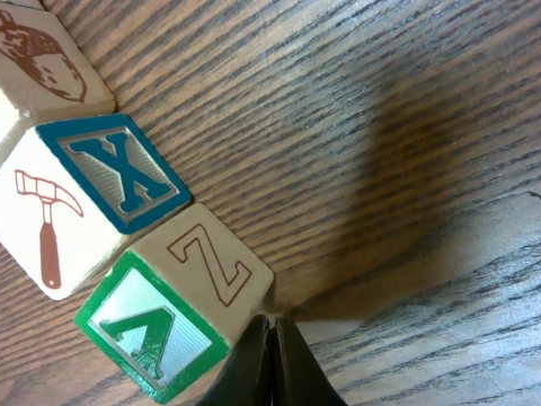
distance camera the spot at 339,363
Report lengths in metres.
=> 0.105 m
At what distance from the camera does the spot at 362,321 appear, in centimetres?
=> 9.9 cm
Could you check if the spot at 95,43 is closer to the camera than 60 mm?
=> No
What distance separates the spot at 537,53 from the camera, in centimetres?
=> 7.0 cm
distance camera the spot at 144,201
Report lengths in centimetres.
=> 8.5 cm
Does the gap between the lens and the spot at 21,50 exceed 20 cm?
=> No
